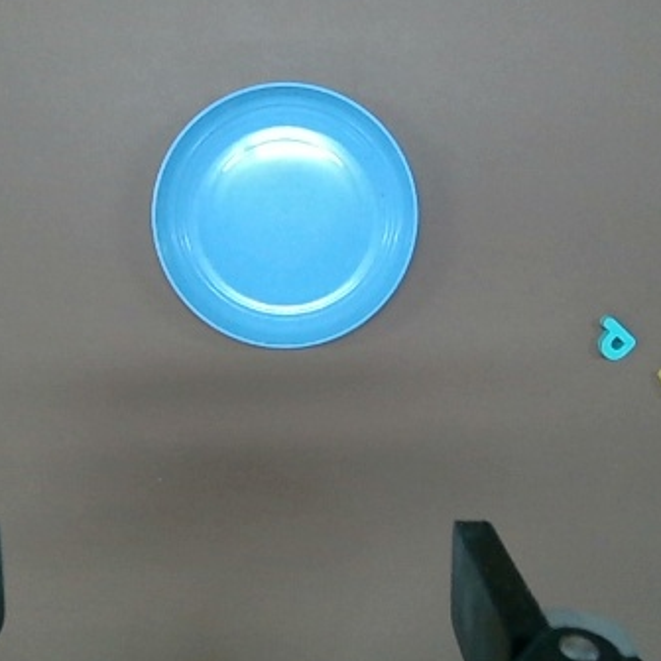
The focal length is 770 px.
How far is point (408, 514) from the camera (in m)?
0.61
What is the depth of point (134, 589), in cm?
61.6
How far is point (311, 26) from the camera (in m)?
0.58
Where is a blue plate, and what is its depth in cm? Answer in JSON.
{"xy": [286, 187], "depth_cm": 58.1}
